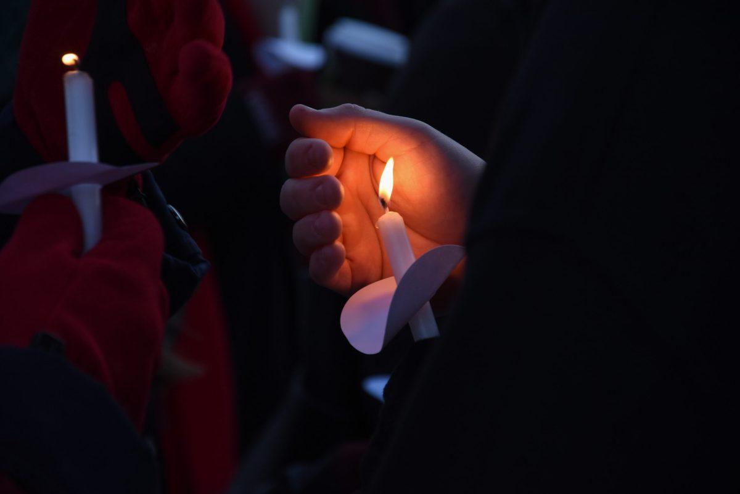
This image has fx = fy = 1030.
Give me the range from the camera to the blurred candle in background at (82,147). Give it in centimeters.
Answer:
Roughly 45.5 cm.
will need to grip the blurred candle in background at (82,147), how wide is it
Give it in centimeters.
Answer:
Looks like 1.3 cm.
